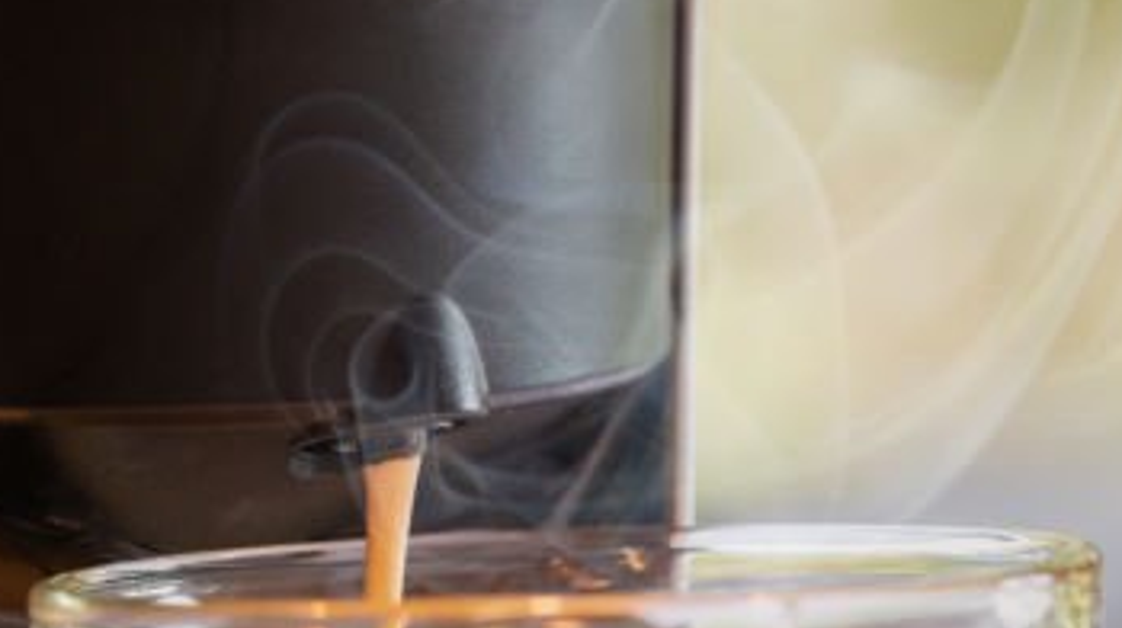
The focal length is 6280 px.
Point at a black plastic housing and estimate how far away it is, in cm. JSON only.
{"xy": [280, 152], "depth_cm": 54.7}
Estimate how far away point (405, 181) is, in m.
0.550
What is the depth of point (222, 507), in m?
0.571
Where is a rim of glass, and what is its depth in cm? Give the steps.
Location: (613, 603)
Edge pixels: (33, 603), (1097, 565)
Size in the image = sqrt((1097 - 33)^2 + (603 - 565)^2) = 1065 px
True size ≈ 8.4 cm
Distance = focal length * true size / size in the image = 6280 * 8.4 / 1065 = 49.5 cm
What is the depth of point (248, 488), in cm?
57.2
